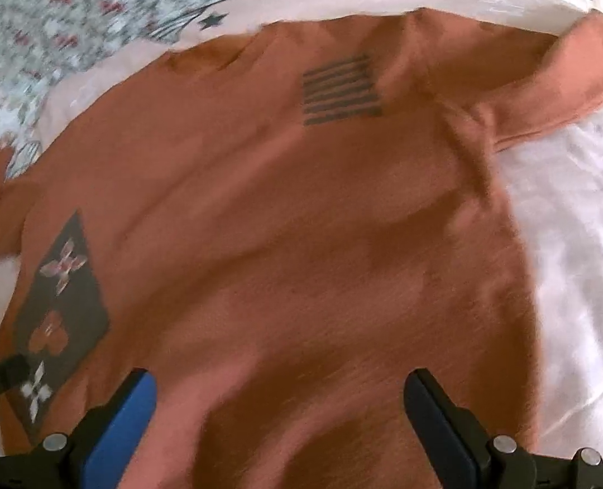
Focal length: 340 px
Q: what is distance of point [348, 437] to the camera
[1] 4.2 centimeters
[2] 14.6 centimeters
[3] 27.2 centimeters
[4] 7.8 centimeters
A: 2
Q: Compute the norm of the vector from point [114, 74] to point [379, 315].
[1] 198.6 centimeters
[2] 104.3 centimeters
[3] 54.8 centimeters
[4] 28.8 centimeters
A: 3
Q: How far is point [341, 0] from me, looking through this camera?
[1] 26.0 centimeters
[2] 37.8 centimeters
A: 2
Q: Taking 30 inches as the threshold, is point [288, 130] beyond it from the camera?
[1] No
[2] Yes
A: 1
